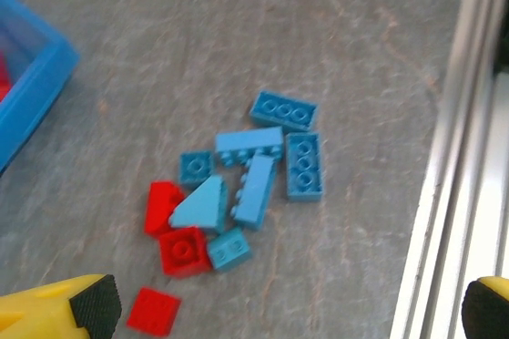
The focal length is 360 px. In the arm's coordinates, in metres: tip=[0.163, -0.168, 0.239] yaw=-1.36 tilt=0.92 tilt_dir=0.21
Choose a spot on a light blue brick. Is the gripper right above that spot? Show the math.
Light blue brick: at (274, 108)
Spot straight below the gripper: (294, 325)
Offset right in the image ≈ -0.018 m
Offset up in the image ≈ 0.202 m
Image right, in the arm's axes = (cos(yaw), sin(yaw)) = (cos(-1.36), sin(-1.36)) = (0.209, -0.978)
Image up, in the arm's axes = (-sin(yaw), cos(yaw)) = (0.978, 0.209)
Move = offset right × image right + offset up × image up = -0.018 × (0.209, -0.978) + 0.202 × (0.978, 0.209) = (0.194, 0.060) m
Goal = tip + move = (0.163, -0.168) + (0.194, 0.060) = (0.357, -0.108) m
Length of the move = √(0.194² + 0.060²) = 0.203 m
Lined up (within 0.02 m)? 0.203 ≥ 0.02, so no
